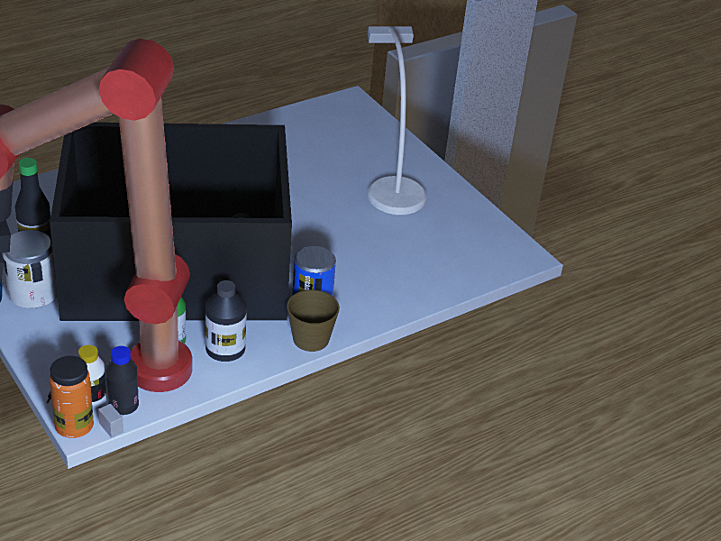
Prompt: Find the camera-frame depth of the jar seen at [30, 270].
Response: About 2.22 meters.

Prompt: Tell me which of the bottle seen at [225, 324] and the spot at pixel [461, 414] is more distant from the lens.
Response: The spot at pixel [461, 414].

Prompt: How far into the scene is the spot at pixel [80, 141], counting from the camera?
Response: About 2.37 meters.

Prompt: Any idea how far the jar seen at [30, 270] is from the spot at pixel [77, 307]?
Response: About 0.10 meters.

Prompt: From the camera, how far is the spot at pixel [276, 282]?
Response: About 2.25 meters.

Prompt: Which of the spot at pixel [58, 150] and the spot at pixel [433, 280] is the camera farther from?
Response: The spot at pixel [58, 150].

